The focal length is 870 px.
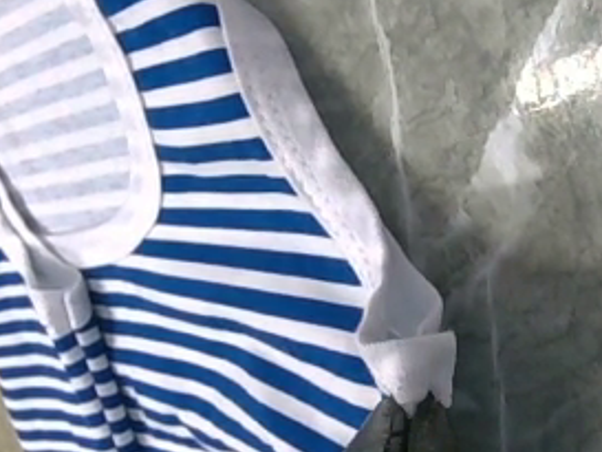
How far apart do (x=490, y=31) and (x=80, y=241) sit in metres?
0.157

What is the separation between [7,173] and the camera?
285mm

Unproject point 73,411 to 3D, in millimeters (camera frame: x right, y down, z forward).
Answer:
(-74, 61, 294)

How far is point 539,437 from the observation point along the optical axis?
0.164 meters

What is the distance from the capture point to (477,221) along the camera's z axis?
0.161m

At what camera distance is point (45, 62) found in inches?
9.73

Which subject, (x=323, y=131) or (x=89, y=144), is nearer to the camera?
(x=323, y=131)

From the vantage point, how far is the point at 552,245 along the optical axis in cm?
14.9

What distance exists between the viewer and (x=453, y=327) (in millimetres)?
175

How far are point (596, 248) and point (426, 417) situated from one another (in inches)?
1.68

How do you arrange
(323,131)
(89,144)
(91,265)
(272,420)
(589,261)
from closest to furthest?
(589,261) → (323,131) → (272,420) → (89,144) → (91,265)

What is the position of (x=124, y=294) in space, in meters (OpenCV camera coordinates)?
(-0.050, 0.020, 0.259)

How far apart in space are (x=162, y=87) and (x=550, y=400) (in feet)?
0.367

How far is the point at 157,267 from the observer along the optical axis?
24.0cm

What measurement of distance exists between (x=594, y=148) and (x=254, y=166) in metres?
0.079

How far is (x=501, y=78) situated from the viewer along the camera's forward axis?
0.485ft

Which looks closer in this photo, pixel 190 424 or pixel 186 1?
pixel 186 1

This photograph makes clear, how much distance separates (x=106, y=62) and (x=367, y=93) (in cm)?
7.6

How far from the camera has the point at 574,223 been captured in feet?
0.472

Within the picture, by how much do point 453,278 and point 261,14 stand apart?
0.069 meters

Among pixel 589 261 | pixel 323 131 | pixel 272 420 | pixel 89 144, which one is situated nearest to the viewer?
pixel 589 261

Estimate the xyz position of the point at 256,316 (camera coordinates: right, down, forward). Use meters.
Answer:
(-0.010, 0.022, 0.212)
